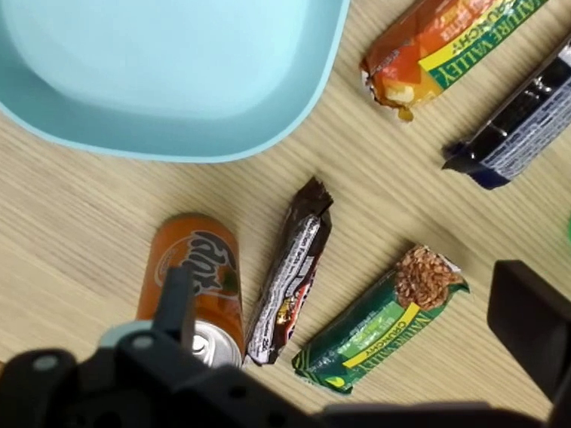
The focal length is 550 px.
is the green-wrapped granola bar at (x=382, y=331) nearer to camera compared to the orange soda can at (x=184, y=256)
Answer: No
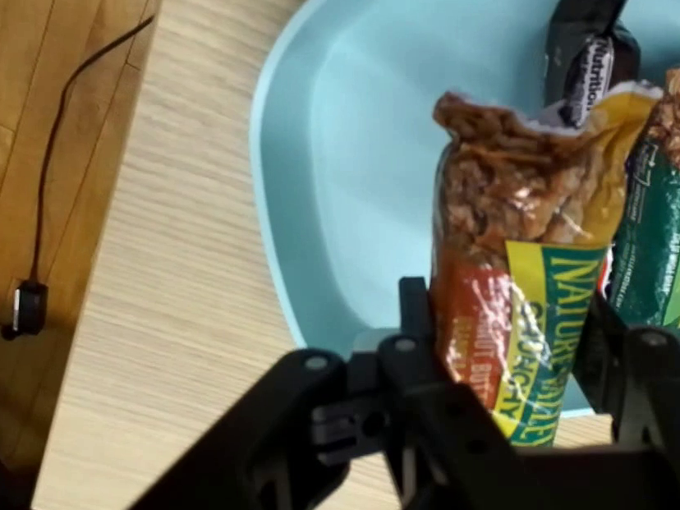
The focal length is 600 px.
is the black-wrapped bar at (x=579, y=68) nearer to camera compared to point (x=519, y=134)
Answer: No
